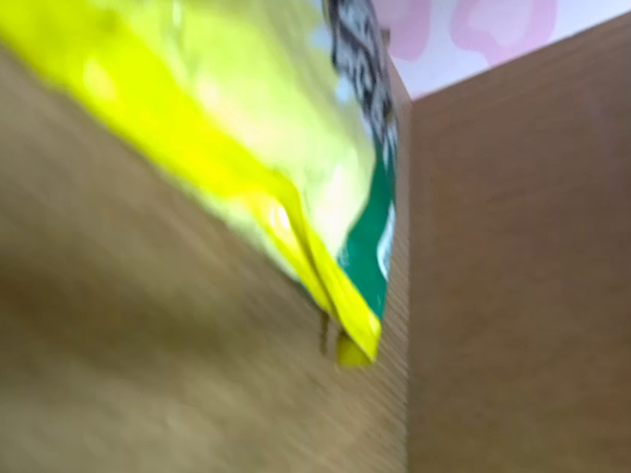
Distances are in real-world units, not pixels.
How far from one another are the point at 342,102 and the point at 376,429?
0.088 m

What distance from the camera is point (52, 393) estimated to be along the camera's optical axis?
7.2 centimetres

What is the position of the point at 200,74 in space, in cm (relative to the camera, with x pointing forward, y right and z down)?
(10.0, -1.9, -2.6)

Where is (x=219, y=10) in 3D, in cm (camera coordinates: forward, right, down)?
(10.6, -1.6, -3.8)

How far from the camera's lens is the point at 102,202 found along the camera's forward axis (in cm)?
8.4

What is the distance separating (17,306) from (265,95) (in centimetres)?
6.2

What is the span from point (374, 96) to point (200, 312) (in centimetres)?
10.6

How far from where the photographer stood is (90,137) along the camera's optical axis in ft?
0.276

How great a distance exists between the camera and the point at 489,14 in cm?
32.1

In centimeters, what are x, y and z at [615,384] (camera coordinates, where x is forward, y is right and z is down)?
(13.7, 9.0, 4.1)

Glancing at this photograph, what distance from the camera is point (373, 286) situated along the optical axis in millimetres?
148

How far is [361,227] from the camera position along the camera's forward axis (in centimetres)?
14.6

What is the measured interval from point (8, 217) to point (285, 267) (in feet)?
0.192

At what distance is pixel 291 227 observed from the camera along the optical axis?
0.118 metres

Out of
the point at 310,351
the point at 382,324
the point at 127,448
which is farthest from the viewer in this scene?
the point at 382,324

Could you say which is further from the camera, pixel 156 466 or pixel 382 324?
pixel 382 324

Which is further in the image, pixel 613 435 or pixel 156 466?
pixel 613 435

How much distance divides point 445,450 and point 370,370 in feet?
0.117

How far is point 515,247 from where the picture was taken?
18.5 cm

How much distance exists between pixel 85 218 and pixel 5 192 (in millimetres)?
10

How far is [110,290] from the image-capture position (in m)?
0.082

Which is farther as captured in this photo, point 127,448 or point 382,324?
point 382,324

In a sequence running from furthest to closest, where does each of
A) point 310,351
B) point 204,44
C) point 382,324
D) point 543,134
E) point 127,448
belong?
point 543,134
point 382,324
point 310,351
point 204,44
point 127,448
